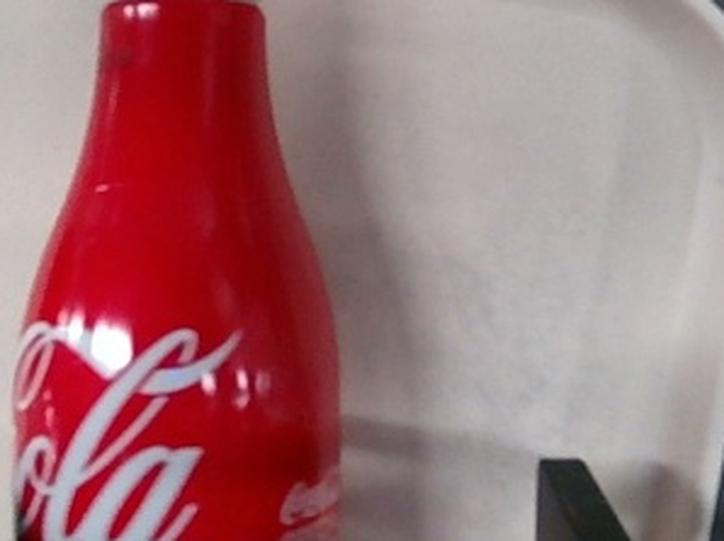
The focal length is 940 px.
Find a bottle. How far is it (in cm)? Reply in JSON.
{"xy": [178, 483], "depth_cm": 13.0}
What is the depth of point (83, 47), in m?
0.196
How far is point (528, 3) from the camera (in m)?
0.180
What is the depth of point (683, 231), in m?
0.171
